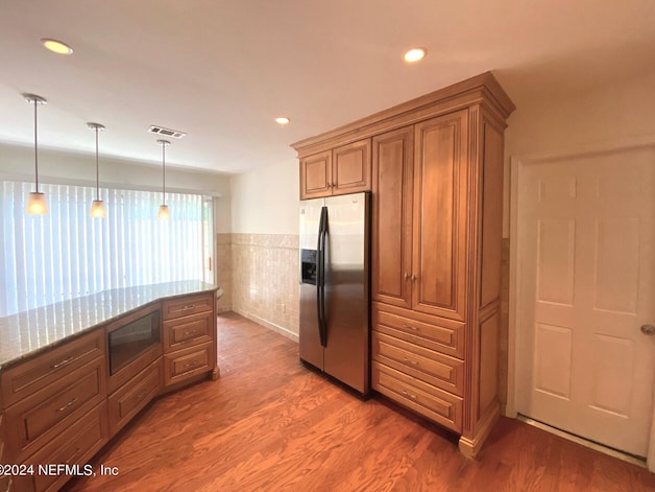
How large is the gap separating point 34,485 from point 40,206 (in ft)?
6.06

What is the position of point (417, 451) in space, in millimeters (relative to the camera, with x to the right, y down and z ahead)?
(631, 1440, 1990)

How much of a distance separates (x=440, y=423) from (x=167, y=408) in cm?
224

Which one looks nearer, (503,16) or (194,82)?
(503,16)

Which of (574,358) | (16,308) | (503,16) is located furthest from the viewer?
(16,308)

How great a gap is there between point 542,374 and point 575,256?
96 cm

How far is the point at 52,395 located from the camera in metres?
1.54

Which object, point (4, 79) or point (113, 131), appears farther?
point (113, 131)

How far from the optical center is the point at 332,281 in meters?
2.73

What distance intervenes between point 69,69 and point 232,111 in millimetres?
995

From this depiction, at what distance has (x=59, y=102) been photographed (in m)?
2.15

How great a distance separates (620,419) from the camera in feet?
6.46

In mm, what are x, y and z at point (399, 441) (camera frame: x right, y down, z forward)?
(531, 1432, 2084)

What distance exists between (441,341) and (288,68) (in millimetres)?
2078

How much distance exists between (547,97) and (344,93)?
1.45 meters

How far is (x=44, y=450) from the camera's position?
149cm

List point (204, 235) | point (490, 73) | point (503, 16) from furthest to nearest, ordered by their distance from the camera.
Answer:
point (204, 235) > point (490, 73) > point (503, 16)

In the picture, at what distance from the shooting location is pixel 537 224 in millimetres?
2215

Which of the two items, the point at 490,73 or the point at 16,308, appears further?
the point at 16,308

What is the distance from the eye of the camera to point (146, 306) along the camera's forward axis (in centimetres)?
233

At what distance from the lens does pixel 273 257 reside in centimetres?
431

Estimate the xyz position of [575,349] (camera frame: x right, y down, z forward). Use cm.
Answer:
(184, 77, 212)

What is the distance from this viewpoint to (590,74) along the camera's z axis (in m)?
1.75
